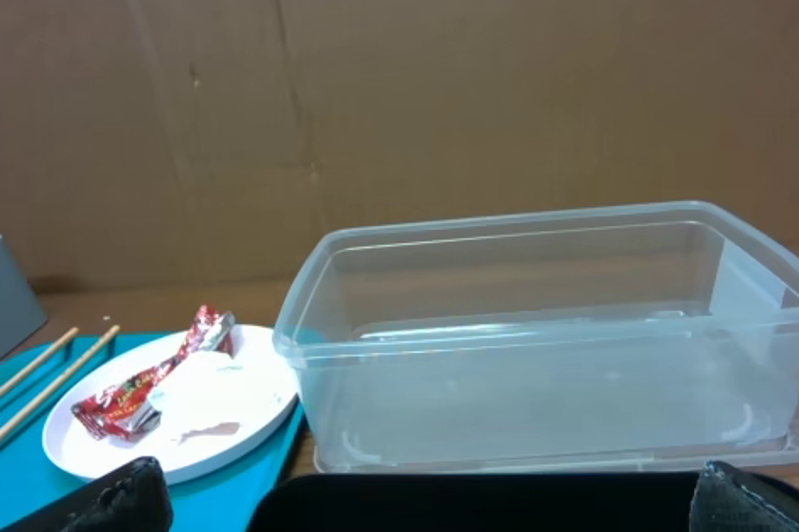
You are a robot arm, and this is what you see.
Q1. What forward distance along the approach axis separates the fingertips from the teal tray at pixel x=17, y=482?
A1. 8.1 inches

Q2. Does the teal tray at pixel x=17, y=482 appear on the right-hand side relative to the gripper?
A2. No

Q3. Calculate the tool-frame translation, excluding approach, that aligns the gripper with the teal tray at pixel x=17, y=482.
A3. 11.0 inches to the left, 8.0 inches down

